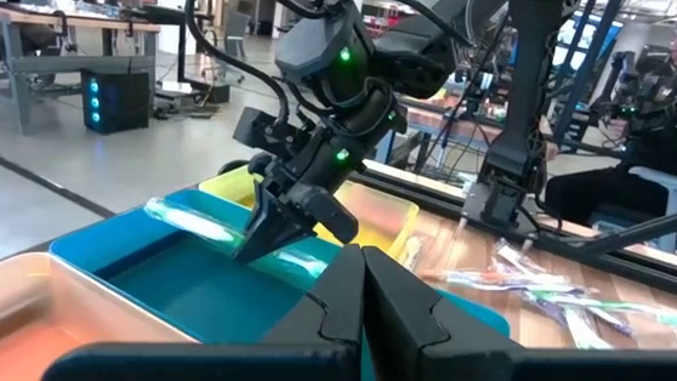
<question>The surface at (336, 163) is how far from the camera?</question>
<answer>Estimated at 0.36 m.</answer>
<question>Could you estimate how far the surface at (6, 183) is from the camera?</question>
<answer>Approximately 2.19 m.</answer>
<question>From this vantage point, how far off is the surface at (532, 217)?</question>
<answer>Roughly 0.67 m from the viewpoint.</answer>
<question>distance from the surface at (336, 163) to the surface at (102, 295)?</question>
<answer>Around 0.22 m.</answer>
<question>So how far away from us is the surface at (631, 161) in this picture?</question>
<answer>1.51 m, roughly.</answer>
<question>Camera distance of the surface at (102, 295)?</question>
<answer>Depth: 0.30 m.</answer>
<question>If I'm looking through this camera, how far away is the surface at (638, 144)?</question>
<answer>About 1.45 m.</answer>
